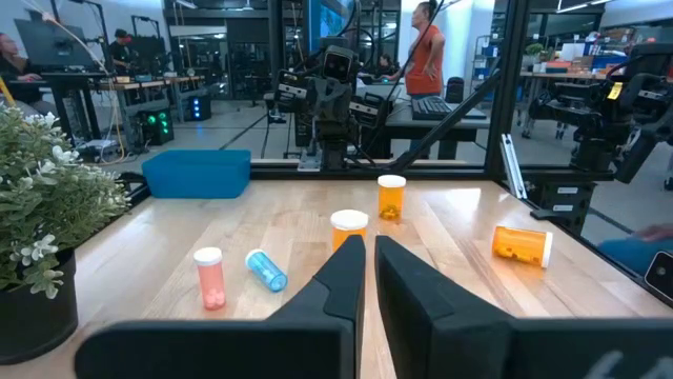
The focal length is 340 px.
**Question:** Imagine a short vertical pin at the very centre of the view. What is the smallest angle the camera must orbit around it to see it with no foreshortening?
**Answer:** About 19 deg.

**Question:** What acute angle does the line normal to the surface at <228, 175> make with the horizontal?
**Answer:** About 3 deg.

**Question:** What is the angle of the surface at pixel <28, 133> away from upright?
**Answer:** About 23 deg.

